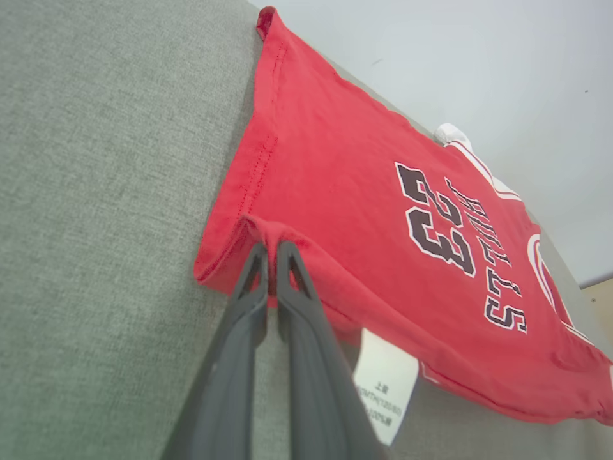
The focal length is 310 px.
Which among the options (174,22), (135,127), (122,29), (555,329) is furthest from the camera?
(555,329)

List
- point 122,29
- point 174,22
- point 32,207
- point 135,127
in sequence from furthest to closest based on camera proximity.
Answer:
point 174,22
point 122,29
point 135,127
point 32,207

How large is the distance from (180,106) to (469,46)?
60.5cm

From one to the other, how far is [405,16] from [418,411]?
59.1 cm

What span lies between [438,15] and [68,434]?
688 mm

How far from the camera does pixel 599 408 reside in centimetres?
28.7

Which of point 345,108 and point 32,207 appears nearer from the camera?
point 32,207

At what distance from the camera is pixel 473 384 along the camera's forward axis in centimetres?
19.5

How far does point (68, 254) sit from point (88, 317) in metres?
0.025

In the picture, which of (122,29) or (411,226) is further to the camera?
(411,226)

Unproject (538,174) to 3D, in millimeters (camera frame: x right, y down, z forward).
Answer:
(577, -137, 822)

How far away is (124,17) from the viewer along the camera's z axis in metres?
0.176

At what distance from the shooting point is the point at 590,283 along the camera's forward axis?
49.51 inches

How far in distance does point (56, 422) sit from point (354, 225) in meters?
0.182

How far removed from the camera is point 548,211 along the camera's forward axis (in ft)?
3.045

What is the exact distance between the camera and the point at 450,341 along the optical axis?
221 mm

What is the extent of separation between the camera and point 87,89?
5.31 inches

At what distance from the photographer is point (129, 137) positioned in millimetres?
137

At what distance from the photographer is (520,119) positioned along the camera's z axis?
0.699 metres

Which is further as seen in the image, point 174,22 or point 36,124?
point 174,22

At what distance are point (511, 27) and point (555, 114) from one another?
0.801 ft

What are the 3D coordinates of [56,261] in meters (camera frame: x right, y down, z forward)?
(-0.089, 0.011, 0.098)

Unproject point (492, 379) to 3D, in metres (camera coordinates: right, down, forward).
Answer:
(0.122, 0.098, 0.207)
